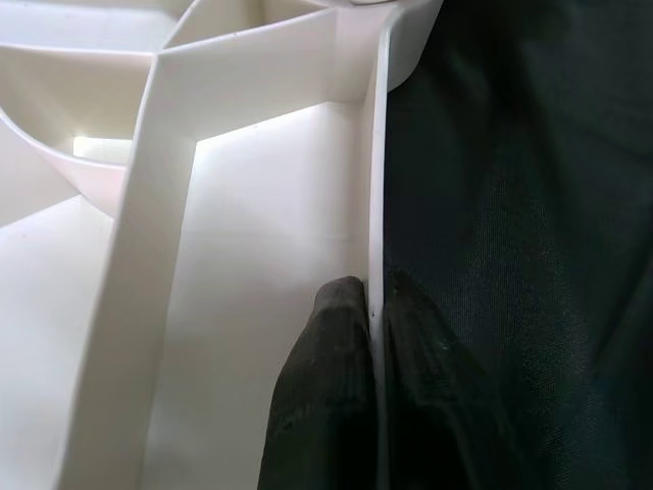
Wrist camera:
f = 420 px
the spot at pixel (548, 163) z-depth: 150 mm
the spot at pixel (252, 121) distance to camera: 150 mm
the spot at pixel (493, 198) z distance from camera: 146 mm
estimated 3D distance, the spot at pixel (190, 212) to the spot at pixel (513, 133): 122 mm
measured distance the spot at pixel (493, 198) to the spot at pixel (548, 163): 26 mm
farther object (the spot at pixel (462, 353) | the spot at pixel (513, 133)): The spot at pixel (513, 133)
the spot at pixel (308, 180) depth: 142 mm
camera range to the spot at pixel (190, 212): 140 mm
